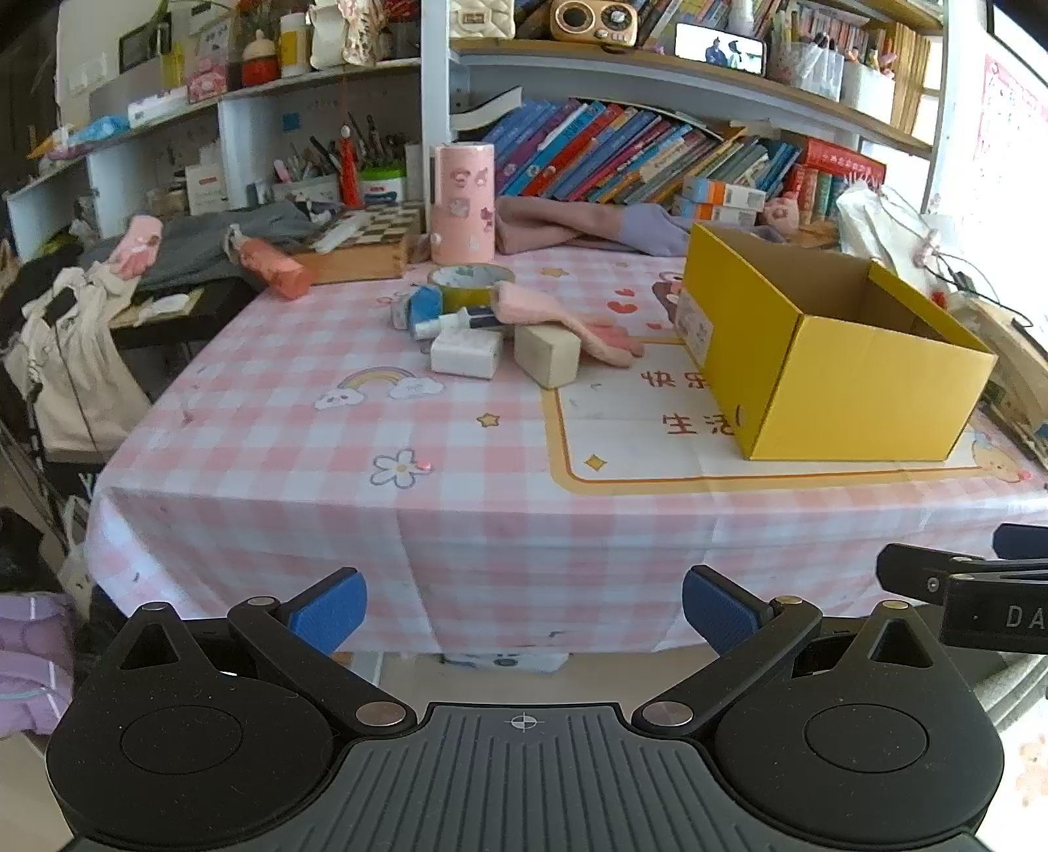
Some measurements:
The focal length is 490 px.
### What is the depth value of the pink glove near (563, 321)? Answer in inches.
Somewhere near 14.9 in.

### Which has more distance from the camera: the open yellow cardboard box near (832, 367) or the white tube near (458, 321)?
I'd go with the white tube.

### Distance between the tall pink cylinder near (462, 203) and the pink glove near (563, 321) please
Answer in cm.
About 28.4 cm, straight-line.

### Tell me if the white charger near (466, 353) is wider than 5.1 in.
no

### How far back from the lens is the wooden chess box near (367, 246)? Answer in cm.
54.3 cm from the camera.

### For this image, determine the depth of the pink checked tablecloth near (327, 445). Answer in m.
Around 0.324 m.

